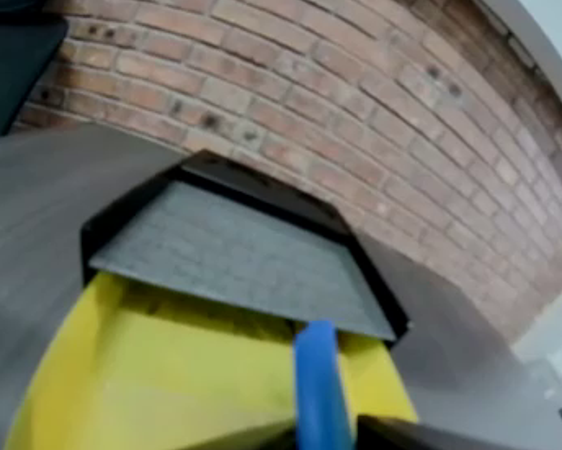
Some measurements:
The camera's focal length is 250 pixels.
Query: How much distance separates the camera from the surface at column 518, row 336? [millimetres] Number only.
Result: 733
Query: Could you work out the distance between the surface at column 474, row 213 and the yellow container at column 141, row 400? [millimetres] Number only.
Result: 796
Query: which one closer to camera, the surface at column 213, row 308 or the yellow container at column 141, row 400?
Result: yellow container at column 141, row 400
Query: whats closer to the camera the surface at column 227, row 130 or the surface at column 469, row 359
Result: surface at column 469, row 359
